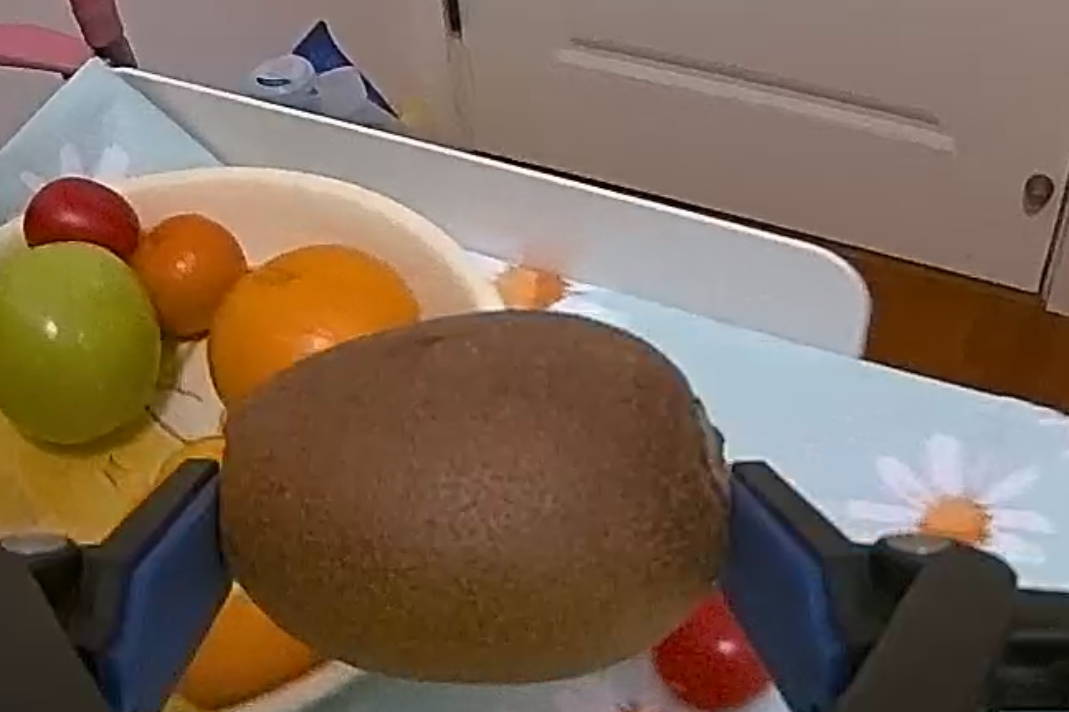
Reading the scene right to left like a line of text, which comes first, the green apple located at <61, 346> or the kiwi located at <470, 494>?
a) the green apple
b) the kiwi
b)

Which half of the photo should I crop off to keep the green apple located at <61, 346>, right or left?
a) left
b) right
b)

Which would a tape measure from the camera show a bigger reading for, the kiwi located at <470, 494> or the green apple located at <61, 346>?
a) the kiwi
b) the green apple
b)

